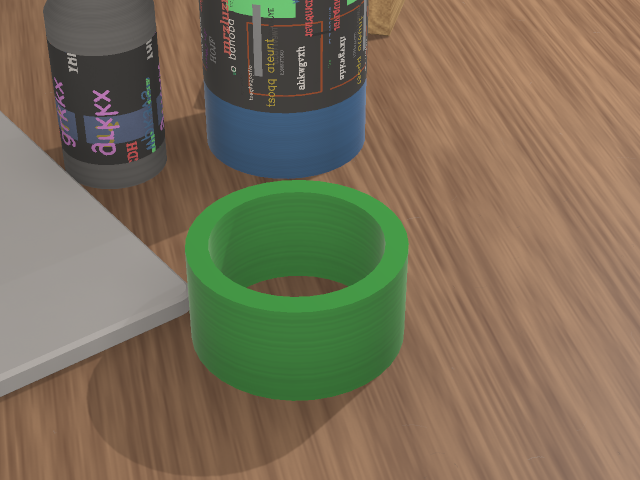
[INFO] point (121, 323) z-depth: 556 millimetres
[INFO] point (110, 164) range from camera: 652 millimetres
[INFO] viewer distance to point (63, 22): 610 millimetres
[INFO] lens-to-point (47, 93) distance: 743 millimetres
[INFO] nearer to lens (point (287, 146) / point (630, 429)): point (630, 429)
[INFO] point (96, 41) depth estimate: 611 millimetres
